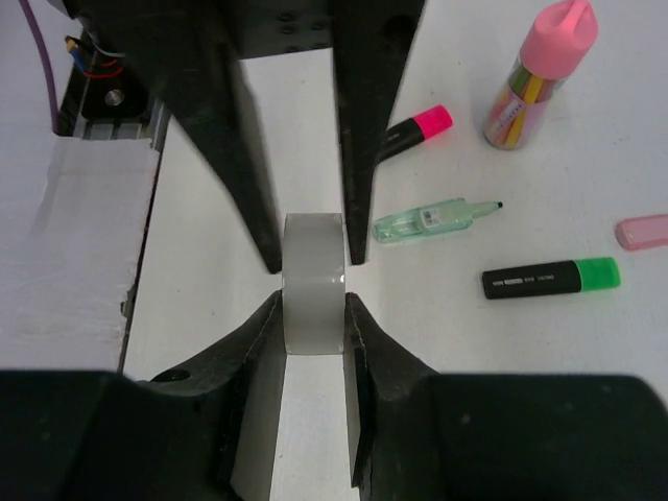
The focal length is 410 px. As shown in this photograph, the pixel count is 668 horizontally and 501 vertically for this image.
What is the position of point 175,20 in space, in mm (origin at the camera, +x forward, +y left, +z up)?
(84, 33, 49)

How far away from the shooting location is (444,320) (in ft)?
1.09

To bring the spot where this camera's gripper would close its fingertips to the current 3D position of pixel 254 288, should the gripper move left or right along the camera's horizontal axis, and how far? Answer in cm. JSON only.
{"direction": "left", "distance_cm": 6.2}

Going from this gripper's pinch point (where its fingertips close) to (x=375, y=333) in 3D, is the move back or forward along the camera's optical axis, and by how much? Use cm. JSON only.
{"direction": "back", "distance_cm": 4.7}

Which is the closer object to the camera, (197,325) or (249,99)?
(249,99)

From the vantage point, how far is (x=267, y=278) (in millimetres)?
353

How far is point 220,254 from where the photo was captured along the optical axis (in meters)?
0.36

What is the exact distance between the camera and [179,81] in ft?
0.31

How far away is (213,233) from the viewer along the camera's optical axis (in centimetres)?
36.9

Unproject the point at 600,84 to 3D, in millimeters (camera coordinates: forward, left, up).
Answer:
(400, -264, 171)

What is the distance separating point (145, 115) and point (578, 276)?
42.8cm

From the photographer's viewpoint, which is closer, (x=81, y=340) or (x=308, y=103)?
(x=81, y=340)

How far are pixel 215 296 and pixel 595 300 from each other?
317 mm

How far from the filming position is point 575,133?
38.4 cm

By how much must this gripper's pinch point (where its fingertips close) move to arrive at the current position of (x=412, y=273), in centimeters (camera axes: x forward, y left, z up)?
(19.9, -7.3, 0.2)

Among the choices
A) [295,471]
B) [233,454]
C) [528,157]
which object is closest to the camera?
[233,454]

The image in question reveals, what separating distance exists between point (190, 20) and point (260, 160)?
43mm

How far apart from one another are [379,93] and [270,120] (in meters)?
0.33

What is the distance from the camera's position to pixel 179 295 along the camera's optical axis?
35.2 centimetres

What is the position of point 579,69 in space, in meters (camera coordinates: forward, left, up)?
(0.407, -0.247, 0.189)

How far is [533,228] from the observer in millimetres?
356

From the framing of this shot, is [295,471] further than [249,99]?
Yes

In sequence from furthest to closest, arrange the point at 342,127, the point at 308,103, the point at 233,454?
the point at 308,103 > the point at 342,127 > the point at 233,454

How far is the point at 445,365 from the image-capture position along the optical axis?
1.058 ft

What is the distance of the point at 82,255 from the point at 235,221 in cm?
14.1

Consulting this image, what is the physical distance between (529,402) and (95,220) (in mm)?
422

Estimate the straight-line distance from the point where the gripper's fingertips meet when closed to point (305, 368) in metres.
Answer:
0.19
